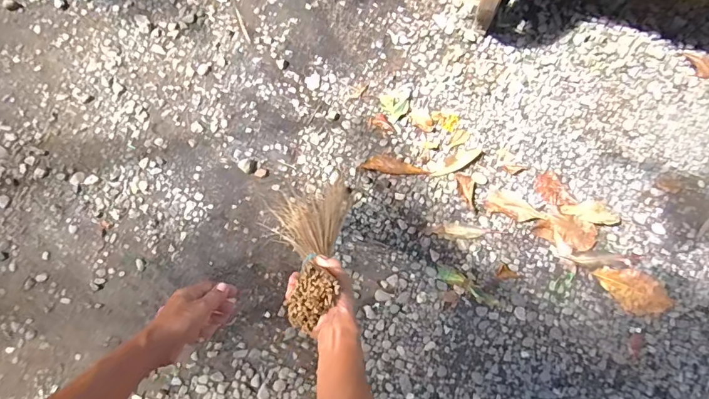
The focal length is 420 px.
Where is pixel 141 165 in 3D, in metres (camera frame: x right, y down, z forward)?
(-0.691, -0.111, 1.361)

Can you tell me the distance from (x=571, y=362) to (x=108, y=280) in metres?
1.387

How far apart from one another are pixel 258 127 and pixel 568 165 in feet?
3.442

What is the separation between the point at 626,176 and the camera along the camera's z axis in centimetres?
138.9

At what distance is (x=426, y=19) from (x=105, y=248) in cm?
135.5

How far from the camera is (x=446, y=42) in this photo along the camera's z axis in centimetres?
153.0

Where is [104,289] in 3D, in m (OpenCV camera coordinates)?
(-0.745, 0.268, 1.248)

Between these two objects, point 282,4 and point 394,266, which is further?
point 282,4

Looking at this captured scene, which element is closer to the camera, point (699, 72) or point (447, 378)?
point (447, 378)

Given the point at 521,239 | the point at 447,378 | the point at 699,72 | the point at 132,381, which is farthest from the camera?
the point at 699,72

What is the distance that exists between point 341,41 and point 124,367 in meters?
1.347

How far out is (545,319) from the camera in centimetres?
125.4

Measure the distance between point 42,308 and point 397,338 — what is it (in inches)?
41.10

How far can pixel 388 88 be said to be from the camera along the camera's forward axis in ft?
4.818

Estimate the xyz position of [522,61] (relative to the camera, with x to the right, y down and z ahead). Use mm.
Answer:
(602, -494, 1504)

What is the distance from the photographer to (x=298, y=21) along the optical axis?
1.544 metres

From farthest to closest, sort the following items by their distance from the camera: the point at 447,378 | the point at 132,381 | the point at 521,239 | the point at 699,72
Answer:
the point at 699,72, the point at 521,239, the point at 447,378, the point at 132,381

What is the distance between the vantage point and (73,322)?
1.214 m

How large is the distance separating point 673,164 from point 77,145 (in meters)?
1.984

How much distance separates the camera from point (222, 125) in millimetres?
1411

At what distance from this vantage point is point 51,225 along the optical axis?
129.8 centimetres

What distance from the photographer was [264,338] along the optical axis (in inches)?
48.19

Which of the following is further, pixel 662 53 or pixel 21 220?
pixel 662 53
